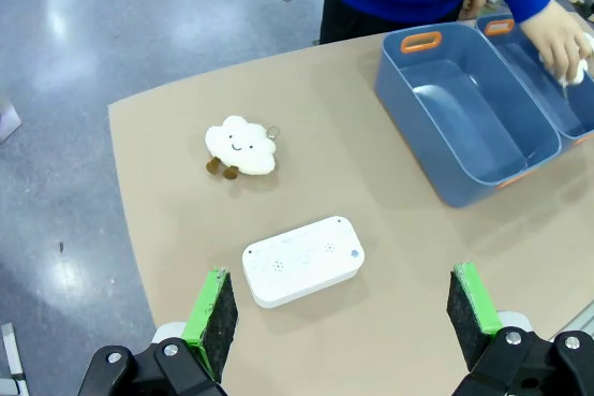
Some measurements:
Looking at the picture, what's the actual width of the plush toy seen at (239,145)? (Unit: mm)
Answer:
90mm
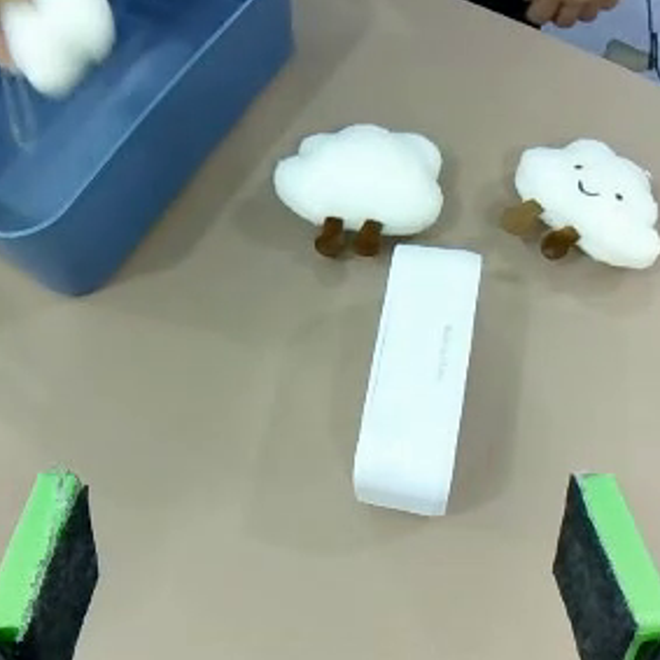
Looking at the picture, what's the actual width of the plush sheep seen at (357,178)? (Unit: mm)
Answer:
98mm
